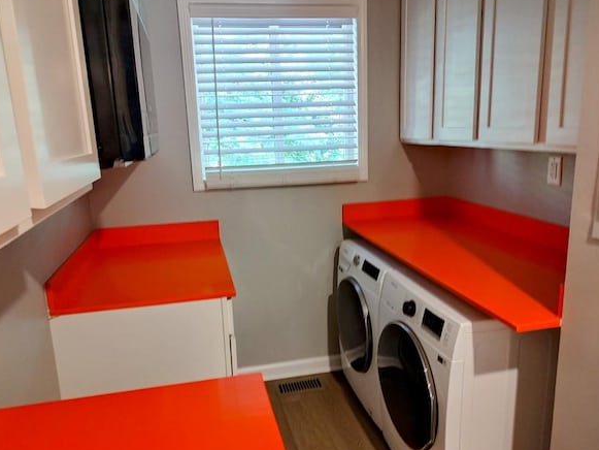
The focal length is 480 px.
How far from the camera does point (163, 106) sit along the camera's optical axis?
245cm

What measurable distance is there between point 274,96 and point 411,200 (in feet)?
3.32

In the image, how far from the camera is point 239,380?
1.14 m

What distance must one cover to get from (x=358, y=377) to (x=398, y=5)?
1982 millimetres

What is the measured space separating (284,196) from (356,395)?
116 centimetres

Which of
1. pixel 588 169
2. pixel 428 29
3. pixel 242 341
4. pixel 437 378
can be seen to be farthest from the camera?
pixel 242 341

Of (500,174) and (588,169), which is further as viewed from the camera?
(500,174)

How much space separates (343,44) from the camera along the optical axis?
259 cm

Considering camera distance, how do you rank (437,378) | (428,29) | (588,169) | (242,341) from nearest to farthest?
(588,169), (437,378), (428,29), (242,341)

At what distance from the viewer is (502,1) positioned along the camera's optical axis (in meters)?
1.78

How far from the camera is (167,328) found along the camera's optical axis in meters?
1.76

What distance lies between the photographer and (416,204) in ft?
9.45

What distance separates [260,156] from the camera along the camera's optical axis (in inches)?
103

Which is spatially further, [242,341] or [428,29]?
[242,341]

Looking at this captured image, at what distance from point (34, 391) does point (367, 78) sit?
213 cm

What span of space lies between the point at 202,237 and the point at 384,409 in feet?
4.19

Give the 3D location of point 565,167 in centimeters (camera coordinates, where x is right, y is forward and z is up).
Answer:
(109, 199, 23)

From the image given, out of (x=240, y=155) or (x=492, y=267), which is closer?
(x=492, y=267)

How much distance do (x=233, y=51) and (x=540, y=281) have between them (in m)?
1.78

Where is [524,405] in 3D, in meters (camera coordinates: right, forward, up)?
(0.78, 1.67, -0.62)

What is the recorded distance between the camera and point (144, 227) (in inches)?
101

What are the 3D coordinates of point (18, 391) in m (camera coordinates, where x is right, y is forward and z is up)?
(-0.79, 1.32, -0.47)

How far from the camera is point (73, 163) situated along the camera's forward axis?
1143 millimetres
